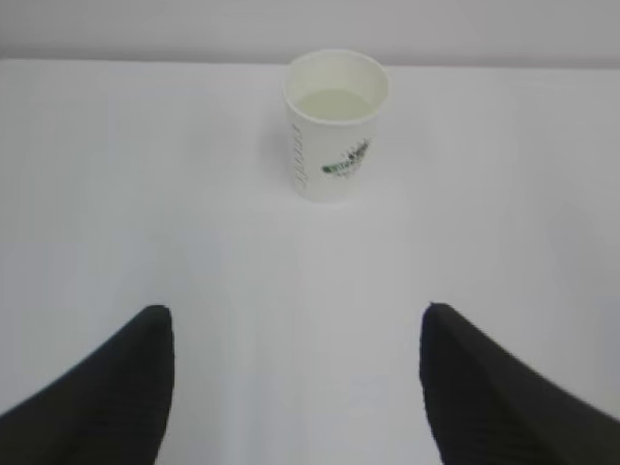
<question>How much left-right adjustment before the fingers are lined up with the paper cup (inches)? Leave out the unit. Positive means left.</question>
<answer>-1.4</answer>
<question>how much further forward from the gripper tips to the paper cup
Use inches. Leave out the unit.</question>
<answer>13.7</answer>
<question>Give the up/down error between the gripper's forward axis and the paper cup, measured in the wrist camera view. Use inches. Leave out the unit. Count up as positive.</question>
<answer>0.4</answer>
